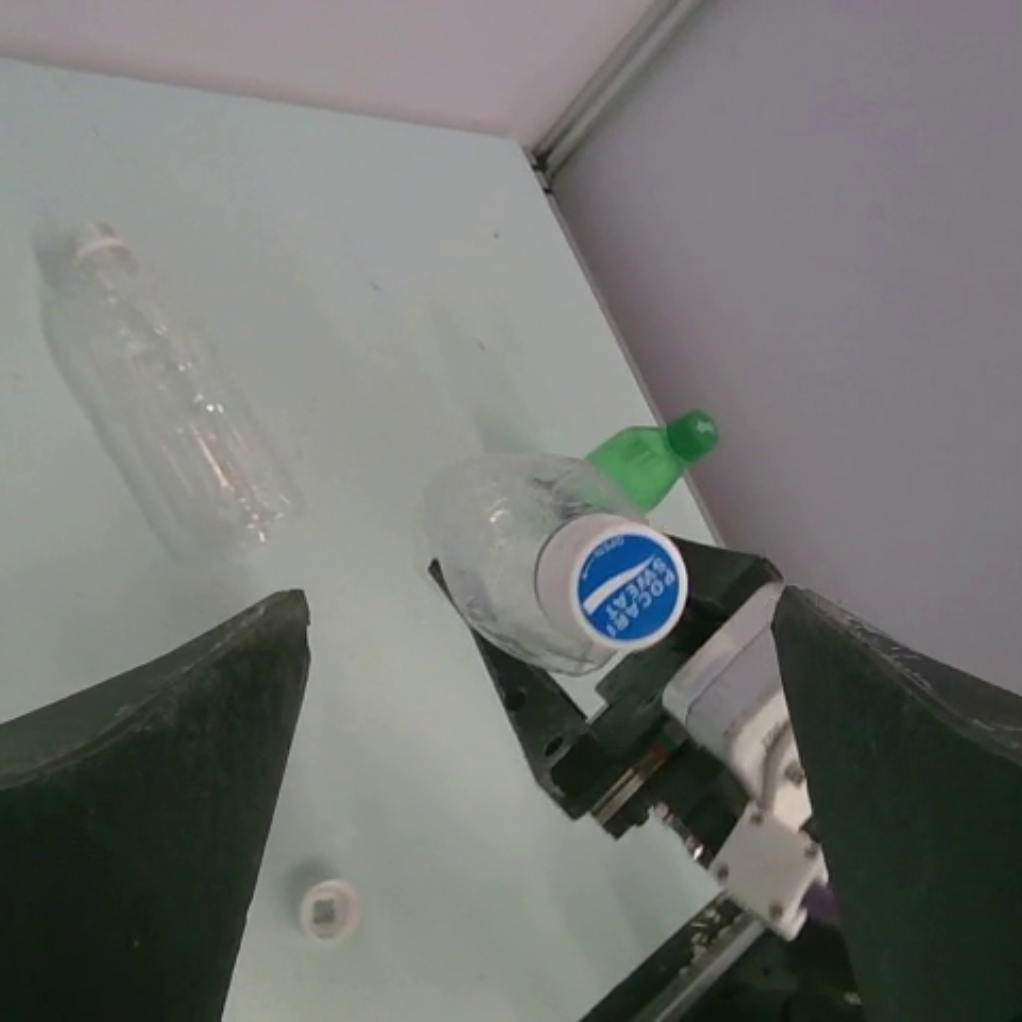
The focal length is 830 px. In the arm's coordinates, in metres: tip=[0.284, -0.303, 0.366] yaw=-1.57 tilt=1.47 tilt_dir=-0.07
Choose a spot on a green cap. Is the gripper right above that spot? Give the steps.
Green cap: pixel (693, 435)
Spot straight below the gripper: (114, 881)
Gap right in the picture ≈ 0.252 m
Gap up in the picture ≈ 0.275 m
Picture right, in the arm's axes = (cos(yaw), sin(yaw)) = (cos(-1.57), sin(-1.57)) = (0.001, -1.000)
Picture up, in the arm's axes = (-sin(yaw), cos(yaw)) = (1.000, 0.001)
Move = gap right × picture right + gap up × picture up = 0.252 × (0.001, -1.000) + 0.275 × (1.000, 0.001) = (0.275, -0.252) m
New position = tip + move = (0.284, -0.303) + (0.275, -0.252) = (0.559, -0.555) m
Length of the move = √(0.275² + (-0.252)²) = 0.373 m
Lined up (within 0.02 m)? 0.373 ≥ 0.02, so no
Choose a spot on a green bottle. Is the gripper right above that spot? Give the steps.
Green bottle: pixel (644, 458)
Spot straight below the gripper: (114, 881)
Gap right in the picture ≈ 0.244 m
Gap up in the picture ≈ 0.277 m
Picture right, in the arm's axes = (cos(yaw), sin(yaw)) = (cos(-1.57), sin(-1.57)) = (0.001, -1.000)
Picture up, in the arm's axes = (-sin(yaw), cos(yaw)) = (1.000, 0.001)
Move = gap right × picture right + gap up × picture up = 0.244 × (0.001, -1.000) + 0.277 × (1.000, 0.001) = (0.277, -0.244) m
New position = tip + move = (0.284, -0.303) + (0.277, -0.244) = (0.561, -0.547) m
Length of the move = √(0.277² + (-0.244)²) = 0.369 m
Lined up (within 0.02 m)? 0.369 ≥ 0.02, so no
